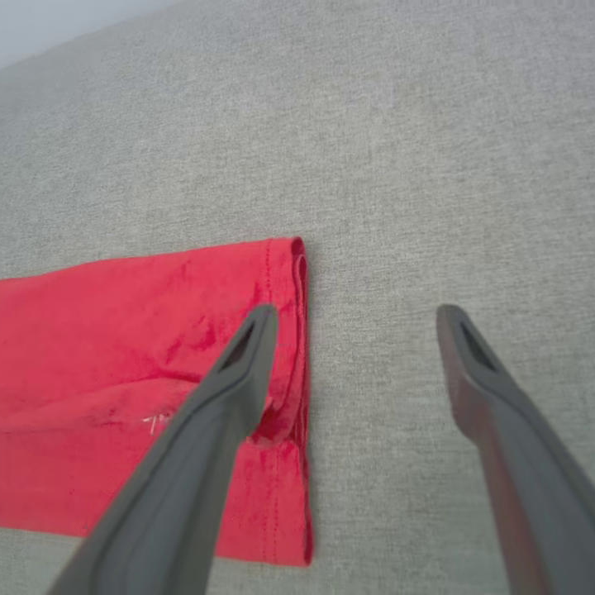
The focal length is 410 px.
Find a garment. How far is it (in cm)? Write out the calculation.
Position in the image: (26, 374)
Edge pixels: (62, 270), (68, 534)
Size in pixels = √((68 - 62)² + (534 - 270)²) = 264 px
Actual size ≈ 14.2 cm
Distance = focal length · actual size / size in pixels = 410 · 14.2 / 264 = 22.1 cm
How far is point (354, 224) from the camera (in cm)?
20.8
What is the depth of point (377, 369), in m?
0.183
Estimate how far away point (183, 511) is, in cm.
6.1
